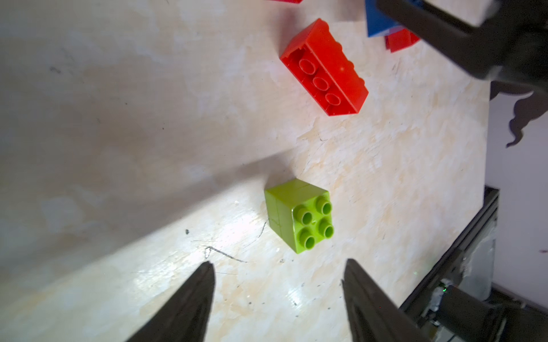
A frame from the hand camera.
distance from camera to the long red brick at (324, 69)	12.7 cm.
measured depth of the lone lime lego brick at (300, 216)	11.6 cm.
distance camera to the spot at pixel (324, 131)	17.2 cm.
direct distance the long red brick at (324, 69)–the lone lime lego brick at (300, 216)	9.1 cm.
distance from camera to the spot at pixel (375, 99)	20.1 cm.
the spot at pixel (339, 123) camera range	18.0 cm.
